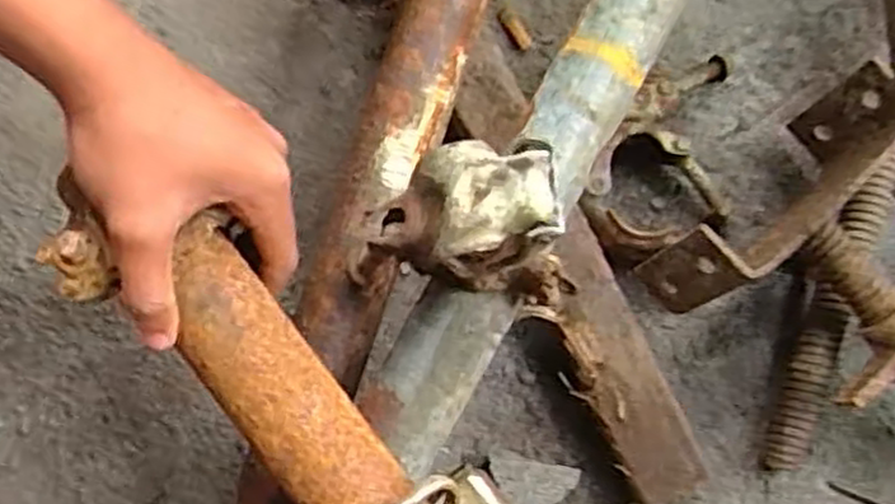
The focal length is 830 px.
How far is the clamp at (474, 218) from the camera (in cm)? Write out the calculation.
Endpoints: (351, 280), (570, 282)
Actual size ≈ 10.7 cm
Size in pixels = √((570 - 351)² + (282 - 280)²) = 219 px
Depth = focal length · actual size / size in pixels = 830 · 10.7 / 219 = 40.6 cm
